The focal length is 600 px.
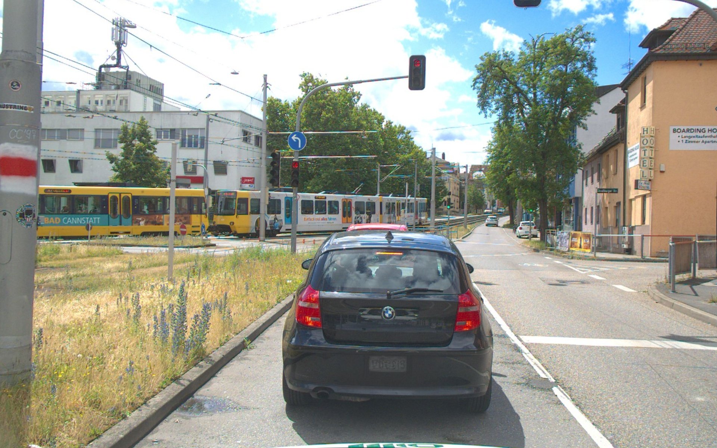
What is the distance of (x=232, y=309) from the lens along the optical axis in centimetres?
880

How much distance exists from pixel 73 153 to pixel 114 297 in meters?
70.6

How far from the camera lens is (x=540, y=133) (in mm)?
36329

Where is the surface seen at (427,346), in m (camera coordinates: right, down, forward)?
(0.46, 0.88, 4.39)

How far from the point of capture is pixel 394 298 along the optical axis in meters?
4.32

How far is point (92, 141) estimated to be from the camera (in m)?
72.5

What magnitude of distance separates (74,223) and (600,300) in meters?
34.5

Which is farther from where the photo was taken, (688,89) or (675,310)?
(688,89)

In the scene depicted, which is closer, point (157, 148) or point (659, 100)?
point (659, 100)

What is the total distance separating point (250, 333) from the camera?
24.8 ft

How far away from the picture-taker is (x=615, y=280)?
16.5 m

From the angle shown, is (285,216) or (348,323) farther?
(285,216)

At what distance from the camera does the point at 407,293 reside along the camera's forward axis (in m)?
4.38

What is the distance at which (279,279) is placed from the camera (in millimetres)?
12585

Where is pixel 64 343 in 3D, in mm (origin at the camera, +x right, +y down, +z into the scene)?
(-3196, 1251, 6420)

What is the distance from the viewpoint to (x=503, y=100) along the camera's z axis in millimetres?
39354

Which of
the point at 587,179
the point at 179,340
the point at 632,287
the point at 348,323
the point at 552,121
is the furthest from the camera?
the point at 587,179

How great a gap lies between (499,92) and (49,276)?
1201 inches

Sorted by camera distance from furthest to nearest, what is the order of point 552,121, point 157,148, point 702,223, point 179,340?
point 157,148 > point 552,121 > point 702,223 > point 179,340

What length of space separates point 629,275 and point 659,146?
10826 millimetres

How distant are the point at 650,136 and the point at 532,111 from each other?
33.5 feet

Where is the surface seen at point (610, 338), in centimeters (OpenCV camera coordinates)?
(335, 153, 820)

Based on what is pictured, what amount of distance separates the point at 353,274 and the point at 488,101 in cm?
3492
